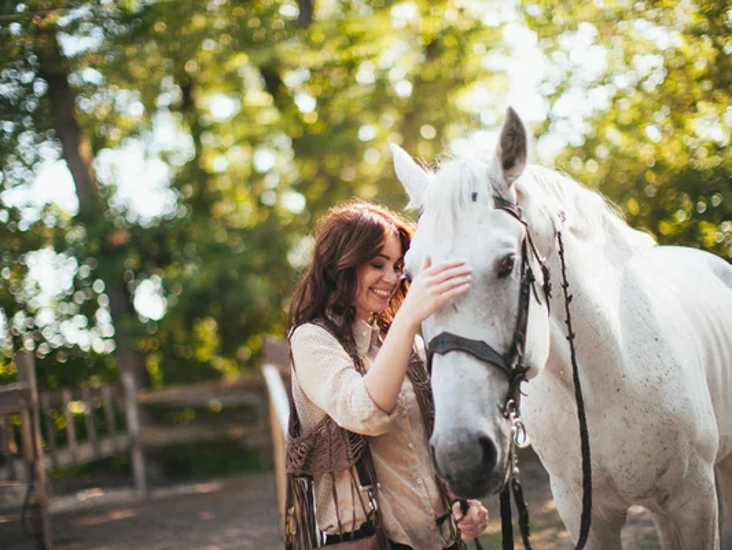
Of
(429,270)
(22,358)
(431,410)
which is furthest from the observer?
(22,358)

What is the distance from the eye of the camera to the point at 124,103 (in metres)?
10.1

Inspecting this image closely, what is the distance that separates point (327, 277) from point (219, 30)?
25.7ft

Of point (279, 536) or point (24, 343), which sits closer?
point (279, 536)

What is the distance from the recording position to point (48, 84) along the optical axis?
9085mm

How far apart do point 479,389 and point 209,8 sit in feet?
27.6

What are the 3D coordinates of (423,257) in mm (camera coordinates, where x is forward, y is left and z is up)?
(1733, -142, 42)

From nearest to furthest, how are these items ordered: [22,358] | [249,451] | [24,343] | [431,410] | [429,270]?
[429,270], [431,410], [22,358], [24,343], [249,451]

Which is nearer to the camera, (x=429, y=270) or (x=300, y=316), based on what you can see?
(x=429, y=270)

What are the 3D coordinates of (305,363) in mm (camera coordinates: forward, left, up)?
(1886, 161, -237)

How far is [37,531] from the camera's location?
5501mm

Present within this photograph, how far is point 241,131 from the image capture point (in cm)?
1038

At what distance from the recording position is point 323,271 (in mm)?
2051

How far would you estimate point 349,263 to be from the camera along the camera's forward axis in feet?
6.47

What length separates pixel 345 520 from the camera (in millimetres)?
1854

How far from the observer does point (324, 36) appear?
30.5 ft

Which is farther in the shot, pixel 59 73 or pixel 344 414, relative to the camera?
pixel 59 73

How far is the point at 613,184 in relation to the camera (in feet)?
19.1

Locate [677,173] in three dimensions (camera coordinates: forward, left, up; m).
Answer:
(5.05, -2.25, 0.73)

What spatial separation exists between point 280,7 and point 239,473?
21.8 feet

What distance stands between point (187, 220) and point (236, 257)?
39.1 inches

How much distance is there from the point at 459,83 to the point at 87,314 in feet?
19.5

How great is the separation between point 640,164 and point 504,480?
179 inches
